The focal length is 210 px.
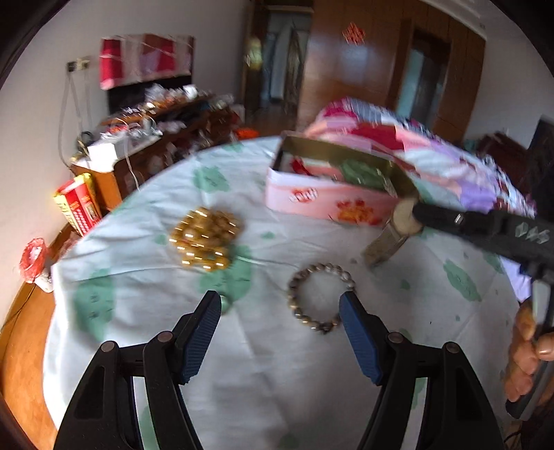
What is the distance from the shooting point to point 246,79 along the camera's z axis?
8.039 ft

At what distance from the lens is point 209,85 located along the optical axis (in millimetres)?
1807

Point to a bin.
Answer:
(33,258)

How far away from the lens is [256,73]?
270.7 cm

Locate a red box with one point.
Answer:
(78, 206)

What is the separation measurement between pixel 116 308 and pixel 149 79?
1590mm

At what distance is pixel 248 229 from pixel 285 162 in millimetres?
156

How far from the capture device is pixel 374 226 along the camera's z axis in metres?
0.241

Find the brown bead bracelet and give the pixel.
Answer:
(320, 299)

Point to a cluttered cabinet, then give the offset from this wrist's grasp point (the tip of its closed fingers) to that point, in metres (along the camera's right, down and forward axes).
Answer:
(149, 149), offset (-0.724, -0.534, 0.819)

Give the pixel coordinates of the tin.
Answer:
[322,199]

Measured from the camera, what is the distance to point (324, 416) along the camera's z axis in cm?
9.7

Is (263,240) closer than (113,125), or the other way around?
(263,240)

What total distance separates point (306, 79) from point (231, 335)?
3236 millimetres

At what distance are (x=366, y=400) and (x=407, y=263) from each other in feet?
0.501

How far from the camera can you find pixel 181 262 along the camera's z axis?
0.562ft

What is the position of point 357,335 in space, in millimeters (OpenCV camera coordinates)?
(35, 44, 84)

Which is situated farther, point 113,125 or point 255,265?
point 113,125

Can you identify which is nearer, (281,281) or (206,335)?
(206,335)

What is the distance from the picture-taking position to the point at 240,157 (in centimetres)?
32.0

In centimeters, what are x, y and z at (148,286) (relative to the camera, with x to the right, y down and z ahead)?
(-10.6, 3.8, 14.5)

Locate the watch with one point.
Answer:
[394, 232]

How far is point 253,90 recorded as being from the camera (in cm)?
285.9
